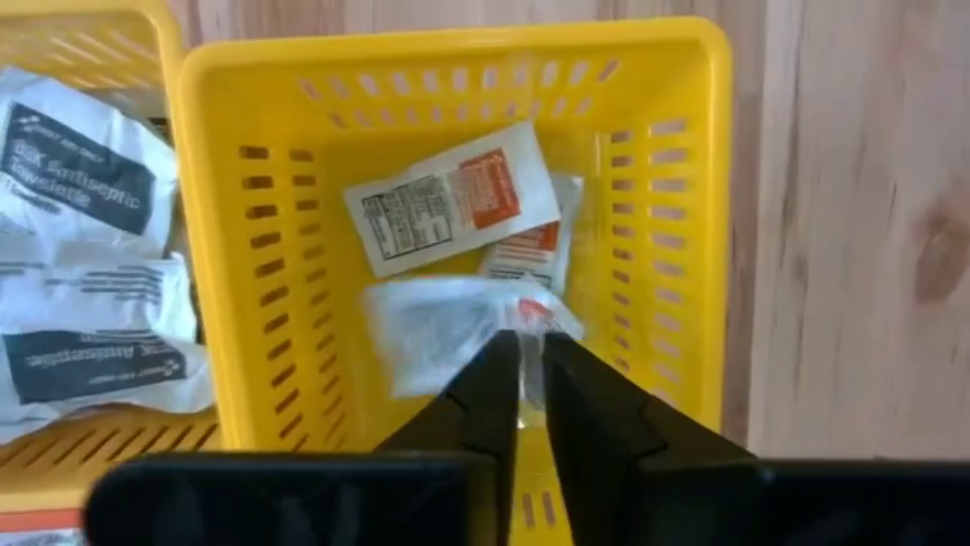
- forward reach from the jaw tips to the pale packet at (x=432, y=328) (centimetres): 4.5
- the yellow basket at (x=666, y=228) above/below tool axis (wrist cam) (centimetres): up: 2.5
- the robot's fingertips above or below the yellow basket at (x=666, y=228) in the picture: below
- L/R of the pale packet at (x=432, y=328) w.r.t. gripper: left
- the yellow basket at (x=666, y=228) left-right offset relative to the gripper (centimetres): right: 3.4
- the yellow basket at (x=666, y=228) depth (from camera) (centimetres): 12.4
